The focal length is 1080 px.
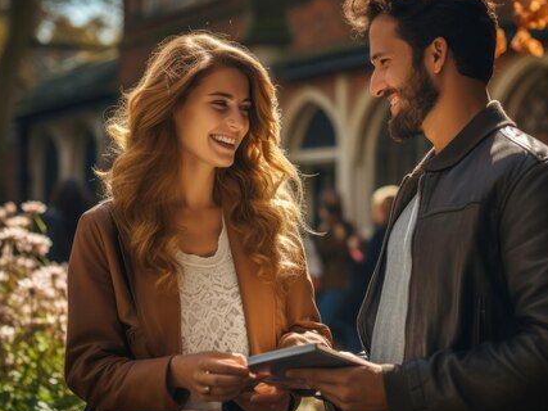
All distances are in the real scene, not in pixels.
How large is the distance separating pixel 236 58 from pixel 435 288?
1.12 meters

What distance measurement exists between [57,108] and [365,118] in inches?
489

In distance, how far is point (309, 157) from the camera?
60.2 ft

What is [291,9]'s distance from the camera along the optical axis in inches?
694

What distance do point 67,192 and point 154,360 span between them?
6.16 metres

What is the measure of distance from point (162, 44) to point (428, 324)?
1.76m

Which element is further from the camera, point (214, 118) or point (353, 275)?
point (353, 275)

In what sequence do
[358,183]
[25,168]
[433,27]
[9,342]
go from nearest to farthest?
1. [433,27]
2. [9,342]
3. [358,183]
4. [25,168]

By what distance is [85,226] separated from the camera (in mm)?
3044

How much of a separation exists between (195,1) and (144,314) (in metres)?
18.6

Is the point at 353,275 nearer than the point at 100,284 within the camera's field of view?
No

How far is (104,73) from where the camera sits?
2669cm

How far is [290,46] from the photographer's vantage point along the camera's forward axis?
58.4 feet

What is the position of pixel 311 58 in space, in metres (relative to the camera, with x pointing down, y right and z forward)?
(-2.31, 0.59, 16.97)

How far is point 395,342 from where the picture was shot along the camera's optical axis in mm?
2661

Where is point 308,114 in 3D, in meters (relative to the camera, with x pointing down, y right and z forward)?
(-1.53, 0.59, 18.28)

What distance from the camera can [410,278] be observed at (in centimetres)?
259

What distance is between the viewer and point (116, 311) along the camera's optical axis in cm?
299

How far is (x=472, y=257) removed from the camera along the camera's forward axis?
240 centimetres

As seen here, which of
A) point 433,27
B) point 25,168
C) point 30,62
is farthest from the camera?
point 30,62

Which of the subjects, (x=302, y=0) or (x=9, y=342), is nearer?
(x=9, y=342)

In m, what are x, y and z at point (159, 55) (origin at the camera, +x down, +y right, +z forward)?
(-0.46, -0.35, 3.33)

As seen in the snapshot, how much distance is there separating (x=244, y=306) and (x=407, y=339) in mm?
740
